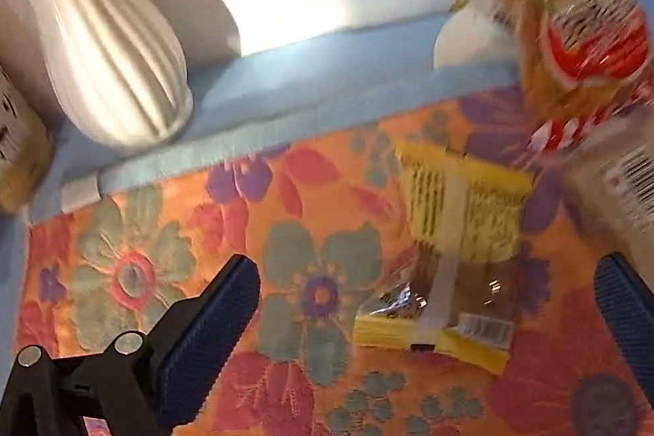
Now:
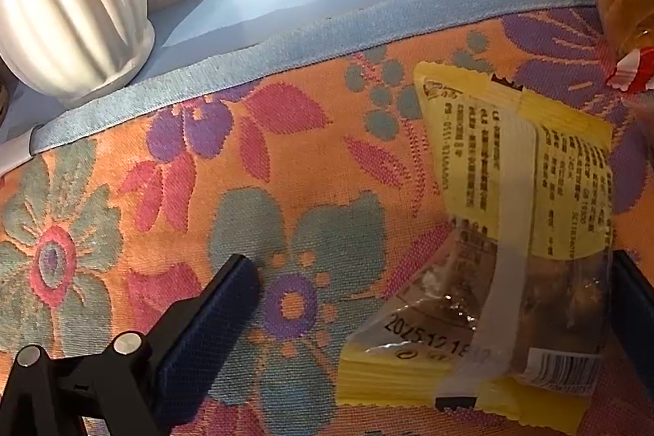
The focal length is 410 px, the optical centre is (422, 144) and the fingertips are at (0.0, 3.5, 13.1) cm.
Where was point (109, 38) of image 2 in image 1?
[162, 104]
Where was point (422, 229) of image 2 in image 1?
[403, 246]
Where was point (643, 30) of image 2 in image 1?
[554, 108]
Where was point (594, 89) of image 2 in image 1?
[520, 149]
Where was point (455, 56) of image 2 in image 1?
[424, 129]
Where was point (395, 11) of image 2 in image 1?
[383, 94]
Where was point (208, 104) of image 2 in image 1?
[252, 162]
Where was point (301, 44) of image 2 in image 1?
[317, 119]
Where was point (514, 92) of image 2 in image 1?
[458, 160]
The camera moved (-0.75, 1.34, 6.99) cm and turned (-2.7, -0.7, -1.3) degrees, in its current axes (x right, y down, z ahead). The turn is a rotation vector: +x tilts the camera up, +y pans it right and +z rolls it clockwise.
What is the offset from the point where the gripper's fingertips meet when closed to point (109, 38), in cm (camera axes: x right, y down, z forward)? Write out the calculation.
In image 1: (162, 104)
Lens distortion: too large to triangulate
Depth by eye ≈ 15.2 cm
Right of the camera ≈ -15.3 cm
Down from the camera ≈ -5.2 cm
Offset = (right, down, depth) − fingertips = (-15.3, -5.2, 15.2) − (0.0, 3.5, 13.1) = (-15.3, -8.7, 2.1) cm
Would the fingertips close on that exact spot? no
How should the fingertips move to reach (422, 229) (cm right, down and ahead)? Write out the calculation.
In image 1: (403, 246)
Lens distortion: small
Without the rotation = (403, 246) rotated by (2.7, 0.7, 1.3) degrees = (406, 225)
Shift in x = 406 − 422 = -16 px
Pixels from centre = 406 − 422 = -16 px
Depth = (focal length × move right − pixels from centre × move ahead) / shift = (410 × (-0.75) − (-16) × 6.99) / (-16) = (-307.5 − (-111.84)) / (-16) = -195.66 / (-16) = 12.2 cm
Right of the camera = (x − centre x) × depth / focal length = (422 − 422) × 12.2 / 410 = 0.0 cm
Down from the camera = (y − centre y) × depth / focal length = (229 − 144) × 12.2 / 410 = 2.5 cm
Offset = (right, down, depth) − fingertips = (0.0, 2.5, 12.2) − (0.0, 3.5, 13.1) = (0.0, -1.0, -0.9) cm
Would the fingertips close on that exact spot? maybe
